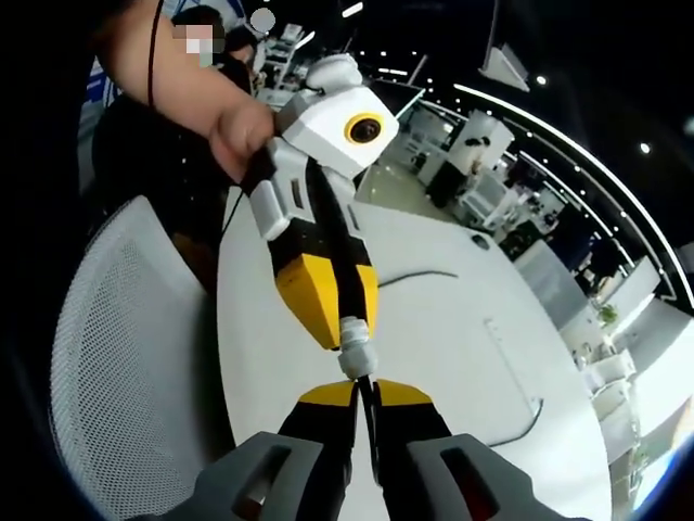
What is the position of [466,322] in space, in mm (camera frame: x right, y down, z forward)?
(258, 126, 490)

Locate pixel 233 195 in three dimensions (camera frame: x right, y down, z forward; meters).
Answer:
(-0.291, -0.173, 0.462)

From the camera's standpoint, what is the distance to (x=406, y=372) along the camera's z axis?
0.337 meters

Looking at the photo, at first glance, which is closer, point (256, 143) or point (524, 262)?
point (256, 143)

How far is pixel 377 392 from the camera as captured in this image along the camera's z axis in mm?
90

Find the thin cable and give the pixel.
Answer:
(367, 411)

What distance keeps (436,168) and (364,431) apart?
4.177m

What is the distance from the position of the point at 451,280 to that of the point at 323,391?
56.9 cm

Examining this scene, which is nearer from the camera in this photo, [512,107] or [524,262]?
[524,262]

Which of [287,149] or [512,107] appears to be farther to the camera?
[512,107]

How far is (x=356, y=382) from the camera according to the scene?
0.349 feet

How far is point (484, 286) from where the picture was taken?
66.0 centimetres

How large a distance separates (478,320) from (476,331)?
0.044m

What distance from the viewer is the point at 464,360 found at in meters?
0.403

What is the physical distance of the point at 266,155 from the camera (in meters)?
0.114

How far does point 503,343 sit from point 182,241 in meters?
0.913

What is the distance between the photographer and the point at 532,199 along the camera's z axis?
3074 mm

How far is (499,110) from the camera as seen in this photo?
319.9 centimetres
